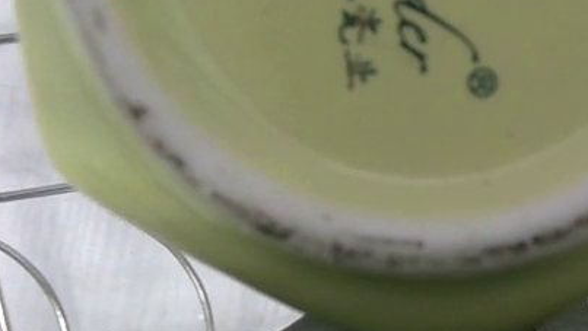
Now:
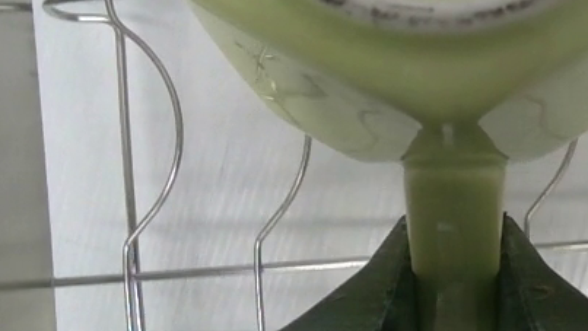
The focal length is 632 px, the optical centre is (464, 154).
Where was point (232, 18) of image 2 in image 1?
moved
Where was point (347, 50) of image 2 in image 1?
moved
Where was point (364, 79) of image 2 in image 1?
moved
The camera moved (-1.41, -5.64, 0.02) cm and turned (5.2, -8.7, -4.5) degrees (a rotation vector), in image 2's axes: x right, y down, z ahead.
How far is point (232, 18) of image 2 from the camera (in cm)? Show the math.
Same point in image 1: it moved, so can't triangulate
Depth by eye ≈ 7.5 cm
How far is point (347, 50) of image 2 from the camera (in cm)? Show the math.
Same point in image 1: it moved, so can't triangulate
Depth by eye ≈ 7.4 cm
